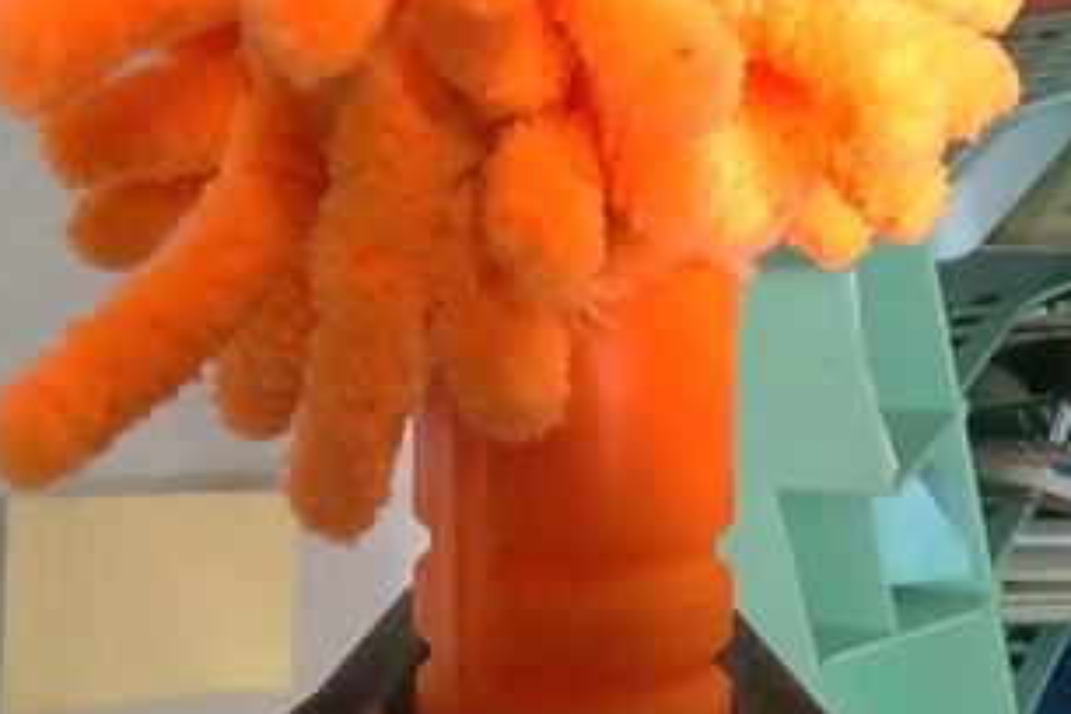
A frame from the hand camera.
Input: Grasp planning: width of the yellow sticky note at <134, 596>? A rough figure will do.
Output: 0.05 meters
Input: The yellow sticky note at <134, 596> — depth? A rough figure will do.
Output: 0.33 meters
Input: What distance is the ribbed orange handle at <572, 596> from the camera at? A rough figure will do.
Output: 0.10 meters
Input: If I drew a straight line from the ribbed orange handle at <572, 596> to the yellow sticky note at <134, 596>, how long would it be? A rough figure will do.
Output: 0.26 meters
